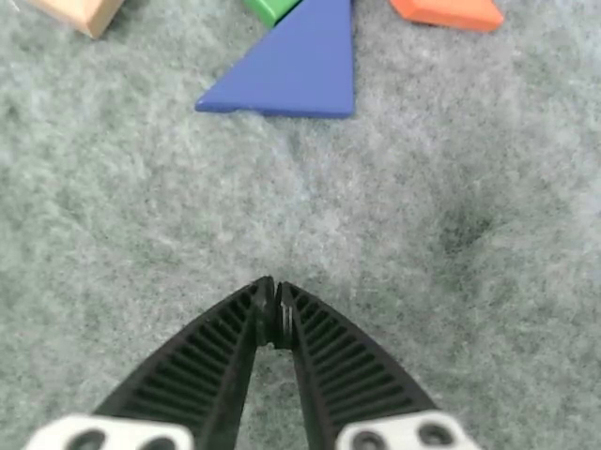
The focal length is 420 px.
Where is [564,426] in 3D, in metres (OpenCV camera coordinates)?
(0.091, 0.071, 0.150)

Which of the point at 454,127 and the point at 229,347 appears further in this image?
the point at 454,127

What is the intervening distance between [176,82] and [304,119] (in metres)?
0.041

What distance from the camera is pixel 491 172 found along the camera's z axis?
0.151 m

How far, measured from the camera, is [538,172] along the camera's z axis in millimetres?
154

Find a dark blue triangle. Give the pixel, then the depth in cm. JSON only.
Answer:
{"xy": [300, 70], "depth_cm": 13.1}

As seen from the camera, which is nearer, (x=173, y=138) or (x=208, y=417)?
(x=208, y=417)

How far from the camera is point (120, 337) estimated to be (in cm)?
12.5

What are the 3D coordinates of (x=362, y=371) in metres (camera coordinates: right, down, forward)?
(0.011, 0.031, 0.091)

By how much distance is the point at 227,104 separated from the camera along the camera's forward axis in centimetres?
12.7

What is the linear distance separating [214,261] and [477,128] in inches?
4.00

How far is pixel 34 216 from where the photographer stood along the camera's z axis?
0.122 metres

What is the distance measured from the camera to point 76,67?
4.96 inches

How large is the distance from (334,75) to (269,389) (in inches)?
3.96

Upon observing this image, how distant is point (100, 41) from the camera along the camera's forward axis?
12.8 cm

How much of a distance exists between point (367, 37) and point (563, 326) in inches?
4.85

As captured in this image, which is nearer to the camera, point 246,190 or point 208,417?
point 208,417

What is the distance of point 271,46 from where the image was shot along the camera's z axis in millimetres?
129
